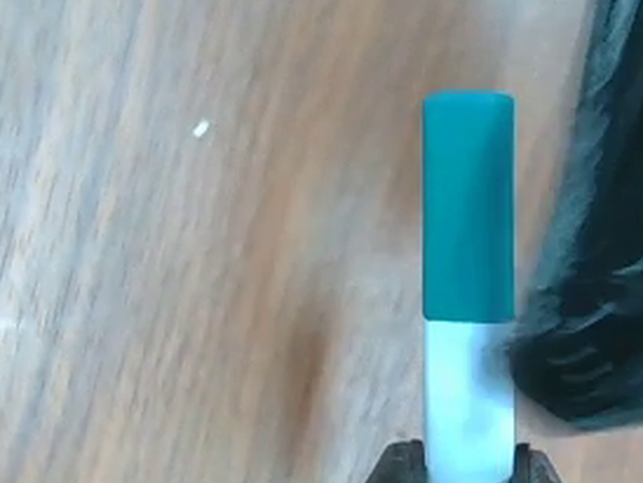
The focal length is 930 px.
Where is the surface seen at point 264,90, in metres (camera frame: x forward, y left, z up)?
(0.229, 0.013, 0.035)

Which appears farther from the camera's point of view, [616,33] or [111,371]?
[111,371]

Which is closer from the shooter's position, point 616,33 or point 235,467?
point 616,33

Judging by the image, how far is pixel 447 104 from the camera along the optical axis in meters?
0.12

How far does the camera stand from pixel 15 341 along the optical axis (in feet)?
0.73

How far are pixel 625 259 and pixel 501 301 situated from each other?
0.118ft

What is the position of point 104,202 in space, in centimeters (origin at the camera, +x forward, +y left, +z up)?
(22.5, 4.8, 0.8)

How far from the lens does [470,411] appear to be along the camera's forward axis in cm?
12.3

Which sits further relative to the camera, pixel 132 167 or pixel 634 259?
pixel 132 167

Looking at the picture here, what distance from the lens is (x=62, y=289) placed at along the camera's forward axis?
22.4 cm

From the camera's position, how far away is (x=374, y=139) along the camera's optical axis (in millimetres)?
233

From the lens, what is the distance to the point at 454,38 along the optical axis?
235mm

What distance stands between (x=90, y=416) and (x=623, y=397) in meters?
0.16

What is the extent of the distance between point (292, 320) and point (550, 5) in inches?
4.07

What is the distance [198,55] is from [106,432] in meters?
0.09

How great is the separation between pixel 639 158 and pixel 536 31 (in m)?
0.16

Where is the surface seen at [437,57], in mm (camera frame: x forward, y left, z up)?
(235, -29, 45)

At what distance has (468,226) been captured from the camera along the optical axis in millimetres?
122

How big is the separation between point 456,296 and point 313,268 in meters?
0.11

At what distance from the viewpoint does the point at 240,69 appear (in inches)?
8.97

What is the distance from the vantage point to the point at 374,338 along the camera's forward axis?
236mm
